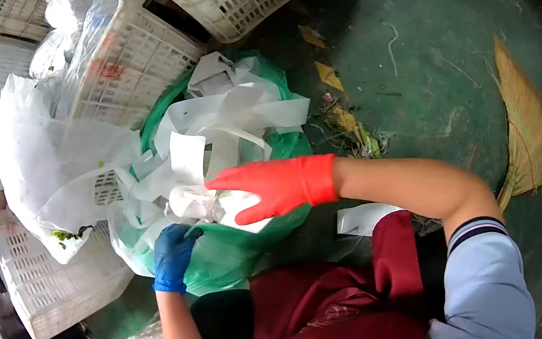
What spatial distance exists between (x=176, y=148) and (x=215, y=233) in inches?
6.97

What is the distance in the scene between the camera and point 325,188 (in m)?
0.238

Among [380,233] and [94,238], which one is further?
[94,238]

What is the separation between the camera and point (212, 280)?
44.3 centimetres

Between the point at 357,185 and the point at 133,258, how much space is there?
0.504 metres

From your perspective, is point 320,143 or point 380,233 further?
point 320,143

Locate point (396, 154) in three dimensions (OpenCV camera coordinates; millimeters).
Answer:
(340, -42, 571)

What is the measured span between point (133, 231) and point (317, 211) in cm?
49.6

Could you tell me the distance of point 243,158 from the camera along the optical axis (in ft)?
1.585

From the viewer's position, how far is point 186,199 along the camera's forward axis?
40.1 cm

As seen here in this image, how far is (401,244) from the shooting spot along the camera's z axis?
1.073ft

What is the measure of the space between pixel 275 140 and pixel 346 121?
0.232m

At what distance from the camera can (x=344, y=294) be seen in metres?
0.421

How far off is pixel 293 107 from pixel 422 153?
0.389 m

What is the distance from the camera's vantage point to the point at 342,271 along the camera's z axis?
1.588 ft

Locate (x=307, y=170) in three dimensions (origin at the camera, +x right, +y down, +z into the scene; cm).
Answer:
(3.9, 0.1, 25.1)

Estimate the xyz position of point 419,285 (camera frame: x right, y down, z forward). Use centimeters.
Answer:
(22.0, 16.7, 26.4)

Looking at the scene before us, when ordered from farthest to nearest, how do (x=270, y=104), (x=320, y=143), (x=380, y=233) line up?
(x=320, y=143) > (x=270, y=104) > (x=380, y=233)

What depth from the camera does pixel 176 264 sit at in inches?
13.32

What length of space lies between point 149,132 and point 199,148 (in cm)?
21.8

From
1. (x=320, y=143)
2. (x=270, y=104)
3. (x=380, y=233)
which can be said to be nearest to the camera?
(x=380, y=233)

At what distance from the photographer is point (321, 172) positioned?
0.241 metres
